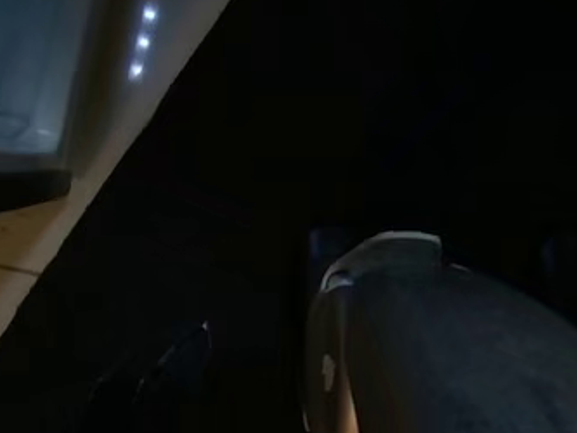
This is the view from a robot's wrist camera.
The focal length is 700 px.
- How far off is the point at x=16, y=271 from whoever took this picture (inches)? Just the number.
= 22.8
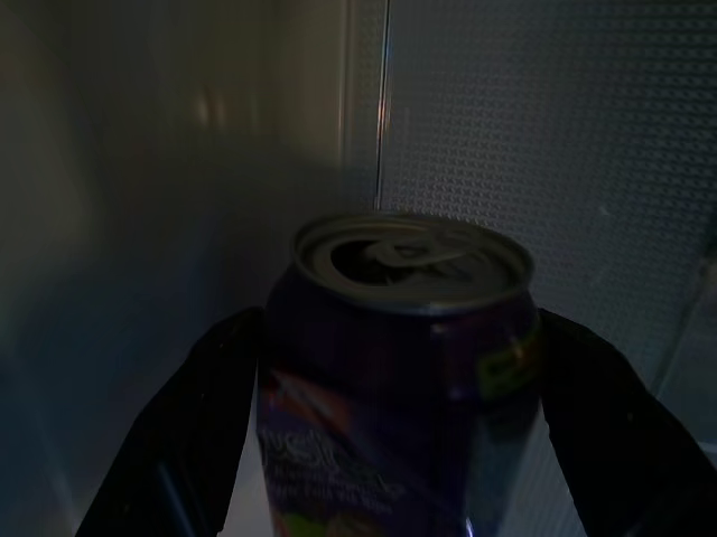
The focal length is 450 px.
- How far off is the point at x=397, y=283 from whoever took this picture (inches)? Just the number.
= 3.4
